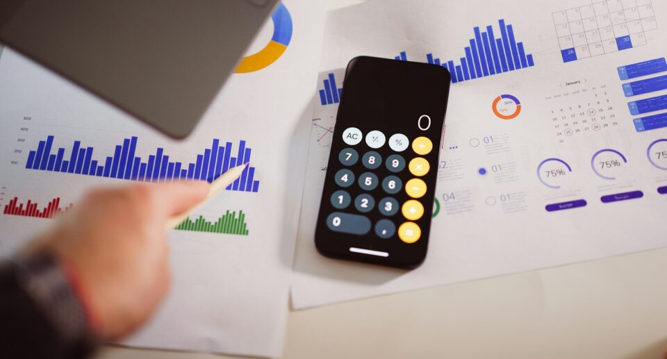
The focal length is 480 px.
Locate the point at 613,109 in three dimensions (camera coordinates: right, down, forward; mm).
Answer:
(268, -67, 459)

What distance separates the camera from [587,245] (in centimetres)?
43

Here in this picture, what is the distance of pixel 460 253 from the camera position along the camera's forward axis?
43 centimetres

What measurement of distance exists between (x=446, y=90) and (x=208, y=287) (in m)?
0.29

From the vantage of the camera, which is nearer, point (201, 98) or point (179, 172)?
point (201, 98)

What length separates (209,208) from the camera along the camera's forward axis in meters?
0.46

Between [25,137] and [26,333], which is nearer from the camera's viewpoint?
[26,333]

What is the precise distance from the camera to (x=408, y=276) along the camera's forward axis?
0.43m

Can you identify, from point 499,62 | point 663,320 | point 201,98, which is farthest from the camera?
point 499,62

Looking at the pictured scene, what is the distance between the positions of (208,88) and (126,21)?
82mm

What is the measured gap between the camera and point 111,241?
0.84ft

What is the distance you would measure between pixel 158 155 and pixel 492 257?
1.10 ft

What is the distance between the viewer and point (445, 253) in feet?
1.42

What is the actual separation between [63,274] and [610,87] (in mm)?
481

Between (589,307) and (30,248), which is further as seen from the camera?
(589,307)

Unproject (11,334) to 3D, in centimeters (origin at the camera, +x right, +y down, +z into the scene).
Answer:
(-14, 7, 21)

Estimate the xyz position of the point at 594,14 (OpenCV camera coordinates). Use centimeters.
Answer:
(26, -17, 49)

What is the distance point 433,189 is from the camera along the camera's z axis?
17.2 inches

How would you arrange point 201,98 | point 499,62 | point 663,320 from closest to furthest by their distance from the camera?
1. point 201,98
2. point 663,320
3. point 499,62

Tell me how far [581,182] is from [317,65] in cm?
28

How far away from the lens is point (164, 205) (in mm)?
295

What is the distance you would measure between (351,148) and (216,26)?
0.54ft

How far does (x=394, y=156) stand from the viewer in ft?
1.48
